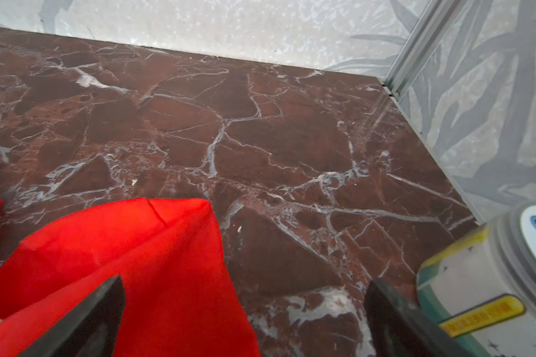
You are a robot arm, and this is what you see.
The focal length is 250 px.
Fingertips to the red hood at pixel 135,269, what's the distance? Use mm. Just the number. 77
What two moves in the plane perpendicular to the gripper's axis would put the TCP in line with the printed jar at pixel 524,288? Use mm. 149 to the right, 30 down
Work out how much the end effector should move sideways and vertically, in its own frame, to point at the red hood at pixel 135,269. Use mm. 59 to the left, 33 down
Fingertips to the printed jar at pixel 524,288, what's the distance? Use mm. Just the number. 153
